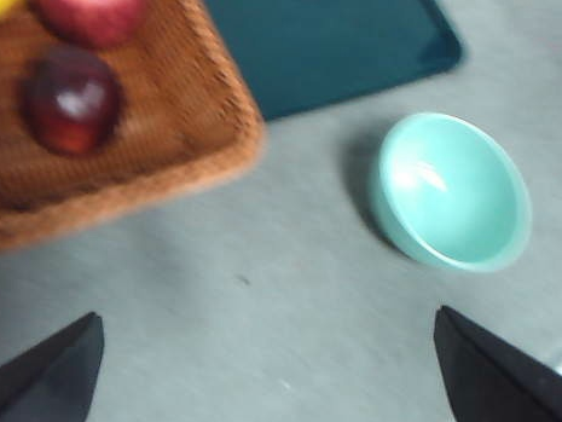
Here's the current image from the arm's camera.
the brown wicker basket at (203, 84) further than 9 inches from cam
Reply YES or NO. YES
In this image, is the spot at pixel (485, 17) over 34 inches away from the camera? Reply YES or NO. NO
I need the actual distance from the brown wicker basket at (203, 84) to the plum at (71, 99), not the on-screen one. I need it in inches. Estimated: 3.6 inches.
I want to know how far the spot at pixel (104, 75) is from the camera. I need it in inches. The depth is 12.4 inches.
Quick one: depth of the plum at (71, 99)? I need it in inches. It's roughly 12.0 inches from the lens.
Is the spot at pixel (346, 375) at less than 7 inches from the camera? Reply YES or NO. NO
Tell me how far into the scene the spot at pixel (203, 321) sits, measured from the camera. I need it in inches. The depth is 14.1 inches.
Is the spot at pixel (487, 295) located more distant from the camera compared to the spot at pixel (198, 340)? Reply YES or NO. YES
